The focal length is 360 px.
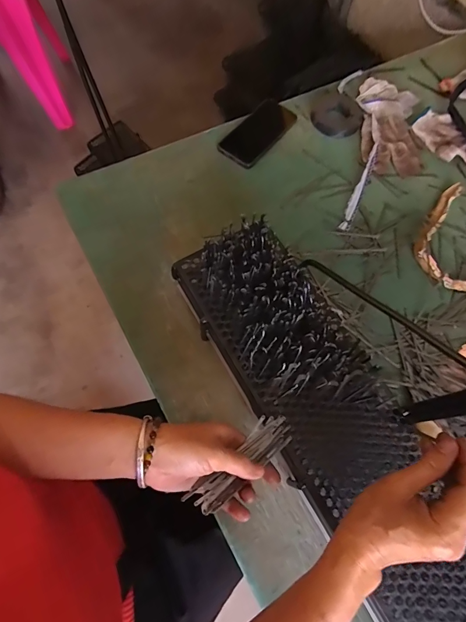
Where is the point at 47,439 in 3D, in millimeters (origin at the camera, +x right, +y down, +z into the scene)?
(-163, 113, 313)

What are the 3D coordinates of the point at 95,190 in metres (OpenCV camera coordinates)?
(-0.225, -0.197, 0.585)

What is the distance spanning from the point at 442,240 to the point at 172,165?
488mm

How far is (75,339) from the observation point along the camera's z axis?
1.113 meters

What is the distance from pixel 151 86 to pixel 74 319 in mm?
1198

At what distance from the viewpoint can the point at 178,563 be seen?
1.486 ft

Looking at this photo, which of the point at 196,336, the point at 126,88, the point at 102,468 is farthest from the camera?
the point at 126,88

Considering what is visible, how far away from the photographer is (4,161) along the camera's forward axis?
1.363 metres

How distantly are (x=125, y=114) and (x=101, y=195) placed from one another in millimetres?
1271

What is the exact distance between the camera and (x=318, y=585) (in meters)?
0.285

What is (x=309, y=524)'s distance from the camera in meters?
0.429

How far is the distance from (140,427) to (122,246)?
0.322 metres

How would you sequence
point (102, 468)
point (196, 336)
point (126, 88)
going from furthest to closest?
point (126, 88) → point (196, 336) → point (102, 468)

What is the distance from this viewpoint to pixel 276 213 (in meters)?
0.608

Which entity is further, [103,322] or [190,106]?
[190,106]

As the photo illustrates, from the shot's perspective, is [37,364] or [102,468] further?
[37,364]

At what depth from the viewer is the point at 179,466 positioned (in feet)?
1.041

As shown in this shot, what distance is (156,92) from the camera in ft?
5.456

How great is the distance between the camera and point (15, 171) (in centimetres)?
138.4

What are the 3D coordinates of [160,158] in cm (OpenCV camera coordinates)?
(-12.9, -27.0, 63.5)

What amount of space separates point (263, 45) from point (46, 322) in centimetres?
125.7

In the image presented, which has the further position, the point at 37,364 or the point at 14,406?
the point at 37,364

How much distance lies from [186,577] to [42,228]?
3.827ft
